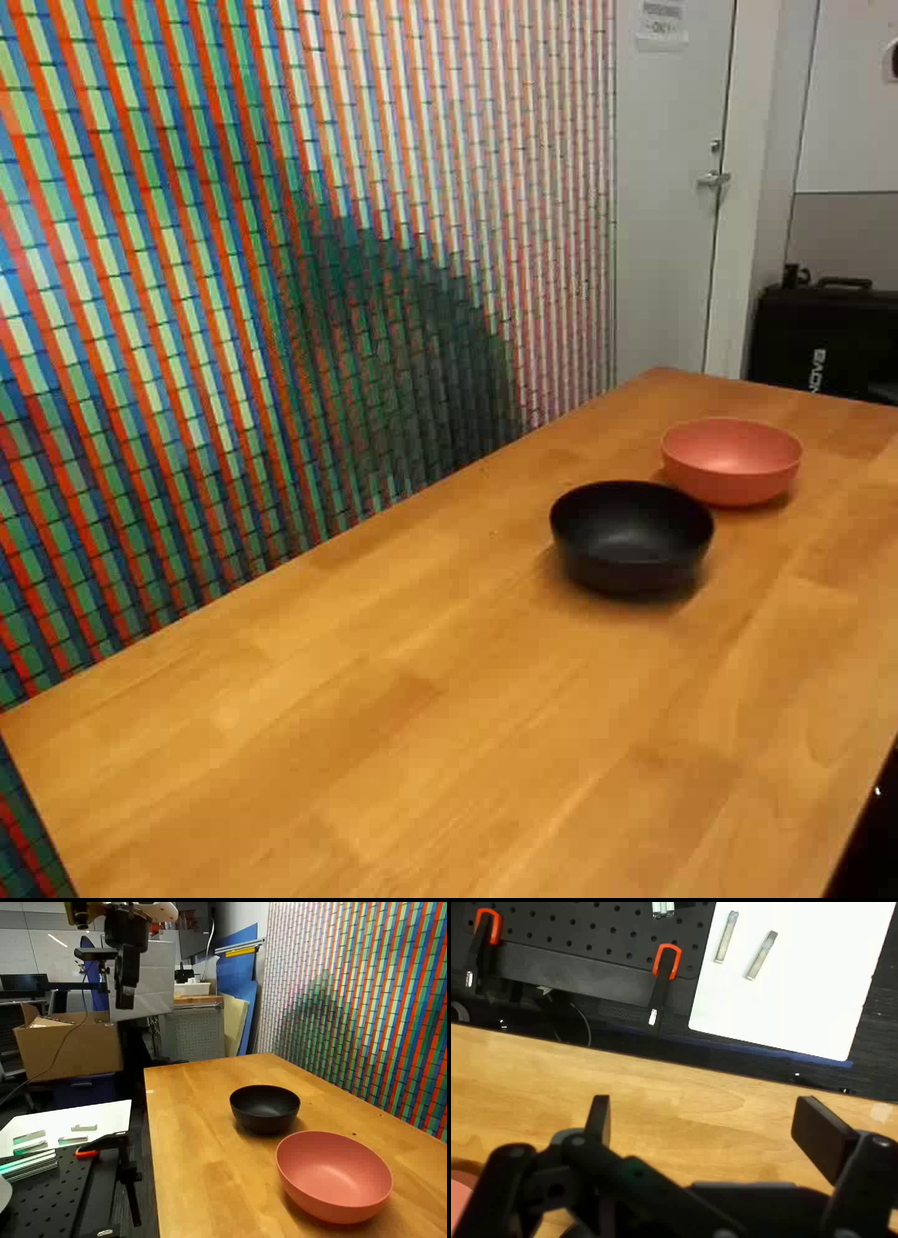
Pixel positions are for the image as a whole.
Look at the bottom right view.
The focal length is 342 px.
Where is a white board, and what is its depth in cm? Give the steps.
Location: (785, 995)
Edges: (707, 946), (870, 983)
Span in the image = sqrt((870 - 707)^2 + (983 - 946)^2) = 167 px
True span ≈ 20.7 cm
Depth = focal length * true span / span in the image = 342 * 20.7 / 167 = 42.4 cm
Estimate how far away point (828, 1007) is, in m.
0.430
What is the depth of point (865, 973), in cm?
42.1
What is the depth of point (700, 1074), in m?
0.458
